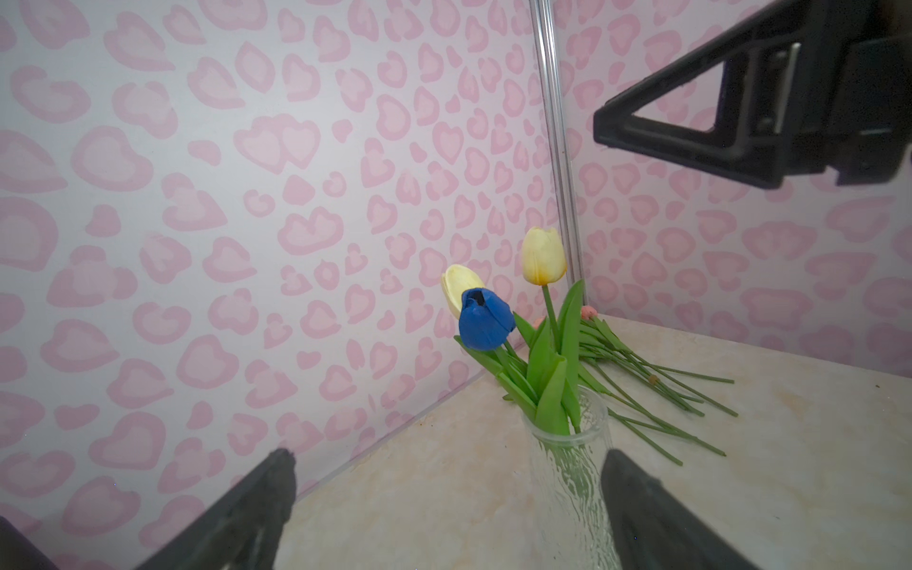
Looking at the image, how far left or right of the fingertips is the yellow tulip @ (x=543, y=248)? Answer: Right: 8.0 cm
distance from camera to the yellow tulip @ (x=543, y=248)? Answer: 24.9 cm
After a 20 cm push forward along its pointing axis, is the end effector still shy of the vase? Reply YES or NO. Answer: NO
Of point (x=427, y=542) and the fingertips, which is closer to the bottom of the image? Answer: Point (x=427, y=542)
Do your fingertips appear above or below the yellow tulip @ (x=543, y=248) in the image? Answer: Below
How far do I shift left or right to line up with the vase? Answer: Right: 9.5 cm
